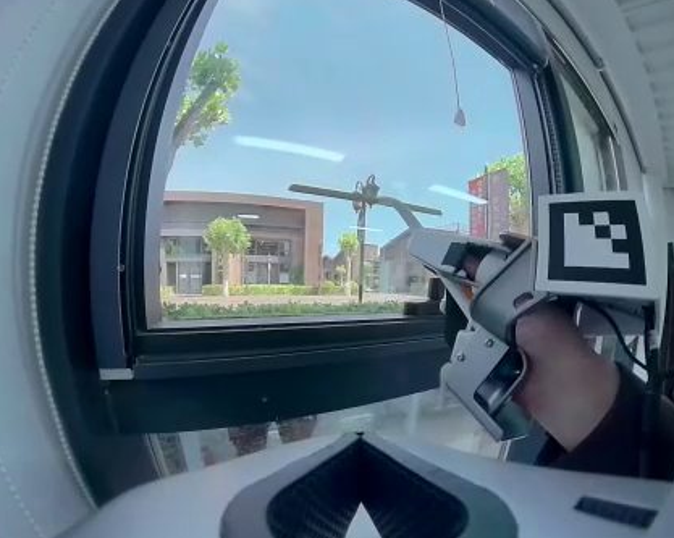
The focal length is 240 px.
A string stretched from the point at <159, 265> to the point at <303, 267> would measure 18.4 centimeters.
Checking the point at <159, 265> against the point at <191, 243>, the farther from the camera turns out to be the point at <191, 243>.
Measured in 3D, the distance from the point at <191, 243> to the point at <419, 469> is 33.7 centimeters.
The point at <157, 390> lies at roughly 18.8 centimeters from the camera.
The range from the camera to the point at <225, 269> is 31.4 centimeters.
